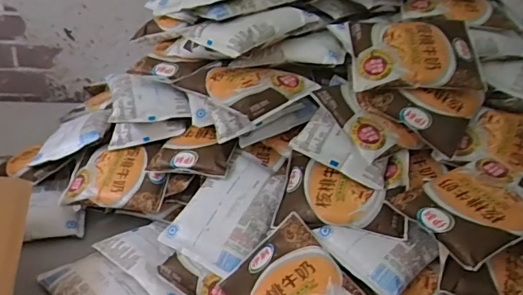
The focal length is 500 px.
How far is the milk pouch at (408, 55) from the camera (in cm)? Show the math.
Edges: (351, 56), (476, 54)
True size ≈ 13.0 cm
Size in pixels = √((476 - 351)² + (56 - 54)²) = 125 px
Distance from the camera = focal length · true size / size in pixels = 500 · 13.0 / 125 = 52.0 cm
